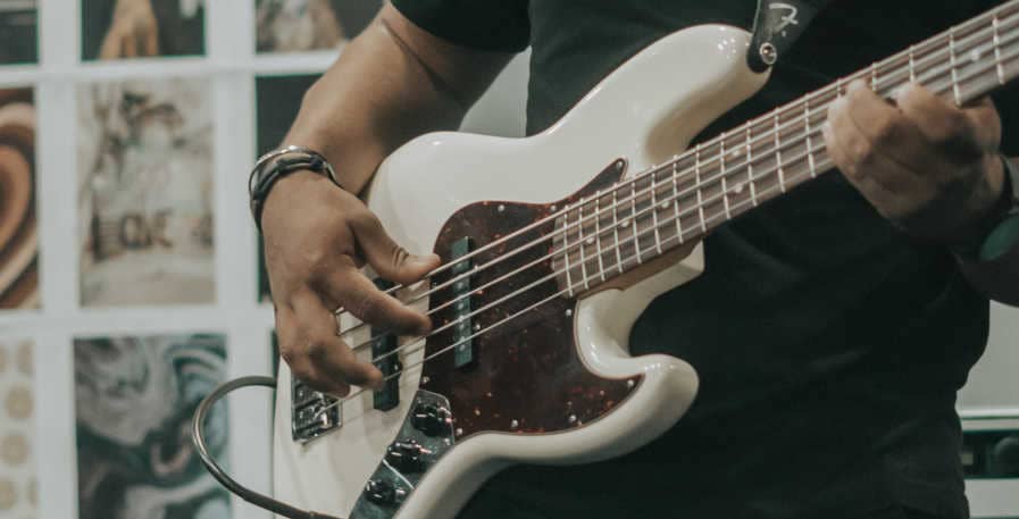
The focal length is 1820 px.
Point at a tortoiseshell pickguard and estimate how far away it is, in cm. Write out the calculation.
Pixel: (521, 344)
Opposite edges: (506, 203), (526, 433)
Apparent size = √((526 - 506)² + (433 - 203)²) = 231 px
Physical size ≈ 18.5 cm
Distance = focal length × physical size / apparent size = 1820 × 18.5 / 231 = 145.8 cm
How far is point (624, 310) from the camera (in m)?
1.417
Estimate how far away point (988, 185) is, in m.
1.271
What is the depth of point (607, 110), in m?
1.440
